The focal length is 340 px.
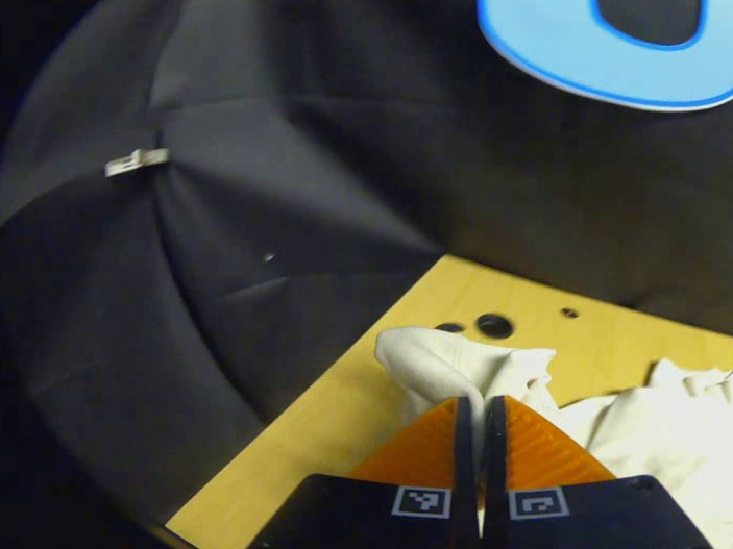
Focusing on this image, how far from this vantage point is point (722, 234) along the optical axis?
21.6 centimetres

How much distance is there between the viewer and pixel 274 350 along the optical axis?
24.76 inches

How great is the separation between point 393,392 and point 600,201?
1.138ft

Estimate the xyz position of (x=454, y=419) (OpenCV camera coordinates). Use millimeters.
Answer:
(30, 66, 118)

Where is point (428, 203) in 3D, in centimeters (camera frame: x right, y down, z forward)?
(8.5, -11.5, 46.2)

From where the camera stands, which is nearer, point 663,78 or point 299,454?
point 663,78

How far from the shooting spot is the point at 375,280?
599 mm

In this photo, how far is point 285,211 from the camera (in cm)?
54.1

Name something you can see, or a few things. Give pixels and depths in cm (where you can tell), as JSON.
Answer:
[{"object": "white garment", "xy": [705, 444]}, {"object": "wooden table", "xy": [319, 434], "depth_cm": 32.2}]

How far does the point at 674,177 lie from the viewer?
0.223 m

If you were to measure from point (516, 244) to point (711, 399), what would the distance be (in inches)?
14.78

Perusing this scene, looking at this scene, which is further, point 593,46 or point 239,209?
point 239,209

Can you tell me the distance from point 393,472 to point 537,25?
0.386 metres

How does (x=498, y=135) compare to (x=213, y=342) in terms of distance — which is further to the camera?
(x=213, y=342)

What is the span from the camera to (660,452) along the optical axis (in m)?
0.196

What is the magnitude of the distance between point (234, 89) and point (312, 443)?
55.3cm

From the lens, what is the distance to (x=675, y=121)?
184mm

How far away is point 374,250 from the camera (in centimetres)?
56.7
